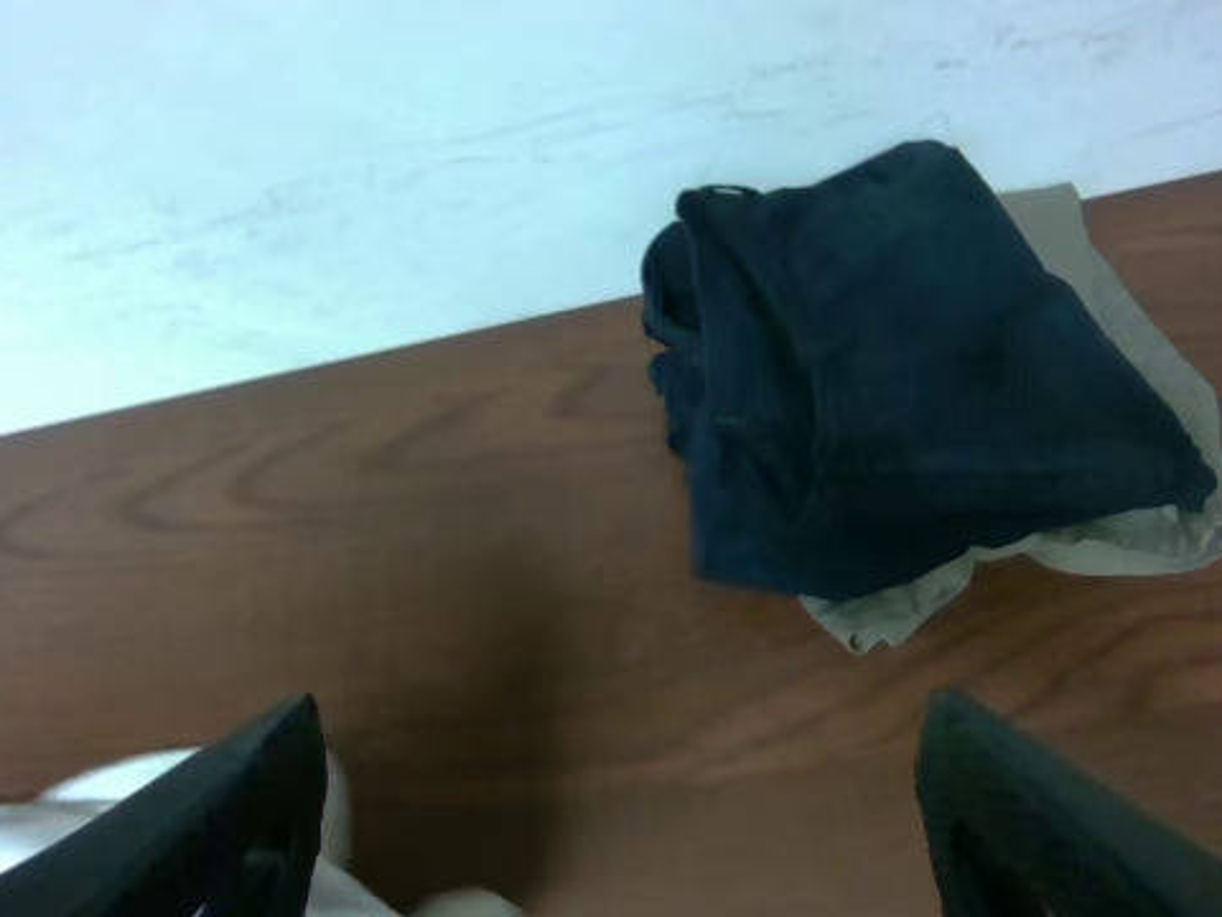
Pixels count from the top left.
Determine the physical width of the black garment at 920,419. Tell me briefly.
About 23.2 cm.

So how far away from us is the black garment at 920,419 in this picture? Answer in a sentence.
It's about 42.7 cm away.

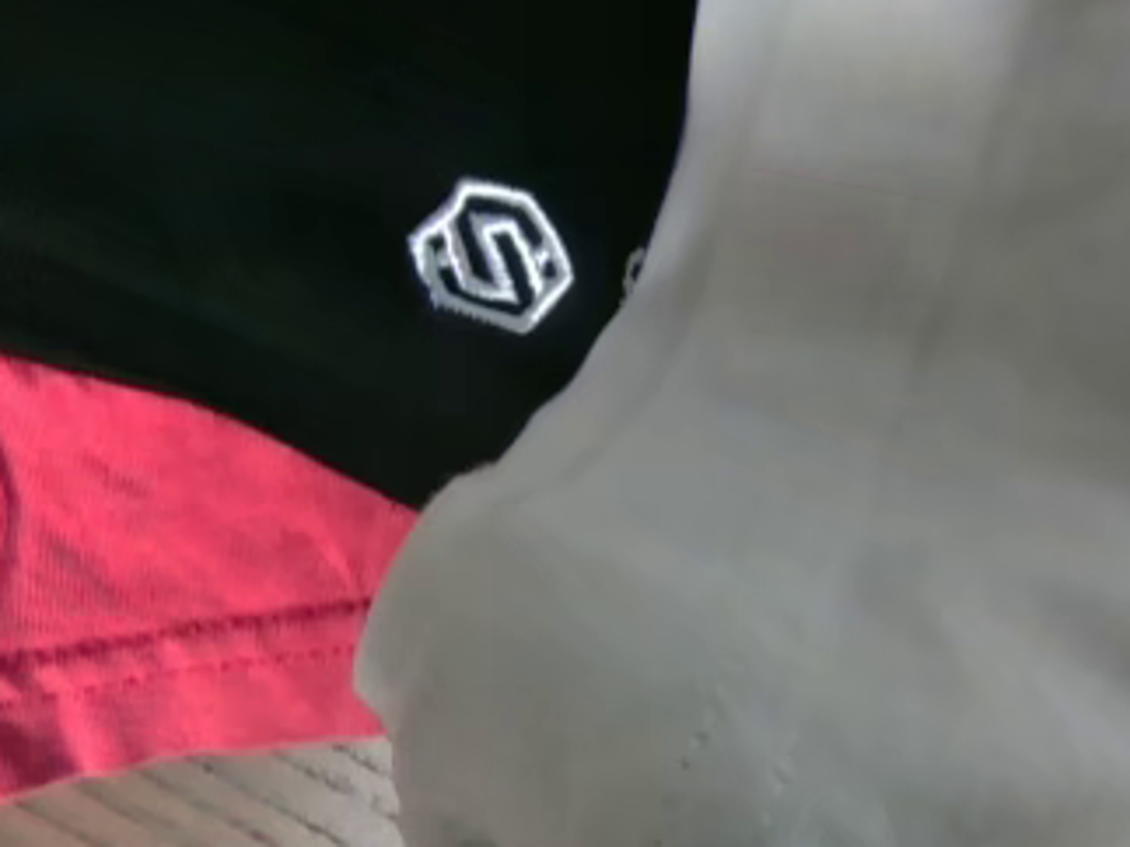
Determine the physical width of the small white logo at 488,253. Tell me briefly.
About 1.6 cm.

So how far away from us is the black garment at 124,148 in this picture? Answer in a sentence.
It's about 12.1 cm away.

